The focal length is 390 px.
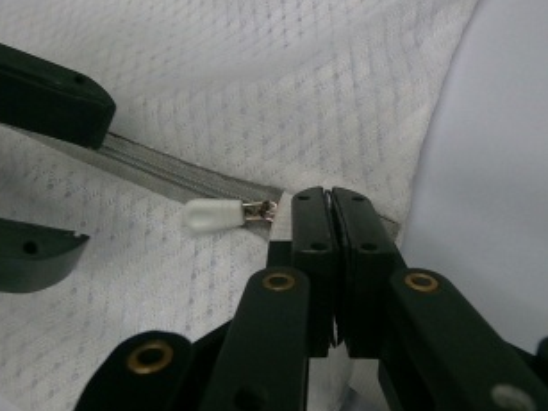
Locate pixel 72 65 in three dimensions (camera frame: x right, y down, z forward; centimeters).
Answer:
(-9.0, -6.2, 17.7)

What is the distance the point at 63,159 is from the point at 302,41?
0.333 ft

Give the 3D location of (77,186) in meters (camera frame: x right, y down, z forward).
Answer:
(-0.072, -0.007, 0.146)

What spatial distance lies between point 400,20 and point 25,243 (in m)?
0.134

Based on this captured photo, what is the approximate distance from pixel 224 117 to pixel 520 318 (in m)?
0.108

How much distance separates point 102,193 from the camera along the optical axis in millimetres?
142

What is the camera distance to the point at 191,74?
15.2 centimetres

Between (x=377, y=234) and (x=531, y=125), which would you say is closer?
(x=377, y=234)

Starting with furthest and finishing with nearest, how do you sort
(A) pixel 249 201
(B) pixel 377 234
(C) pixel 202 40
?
1. (C) pixel 202 40
2. (A) pixel 249 201
3. (B) pixel 377 234

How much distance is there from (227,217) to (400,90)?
2.74 inches

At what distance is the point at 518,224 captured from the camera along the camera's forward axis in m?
0.105

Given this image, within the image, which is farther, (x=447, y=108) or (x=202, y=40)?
(x=202, y=40)

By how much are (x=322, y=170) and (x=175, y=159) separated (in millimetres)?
53

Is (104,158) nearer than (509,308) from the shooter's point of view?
No

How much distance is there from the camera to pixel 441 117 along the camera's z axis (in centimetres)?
12.2

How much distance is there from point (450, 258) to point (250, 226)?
5.8cm

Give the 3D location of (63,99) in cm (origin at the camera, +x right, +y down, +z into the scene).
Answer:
(-6.3, -3.2, 12.0)

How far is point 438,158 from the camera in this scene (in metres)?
0.117

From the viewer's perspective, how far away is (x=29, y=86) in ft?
0.381

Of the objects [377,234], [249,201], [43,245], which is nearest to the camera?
[377,234]

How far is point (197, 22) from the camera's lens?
16.7 centimetres

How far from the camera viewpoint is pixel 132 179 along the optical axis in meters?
0.140

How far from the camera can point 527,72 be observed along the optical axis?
0.123 m
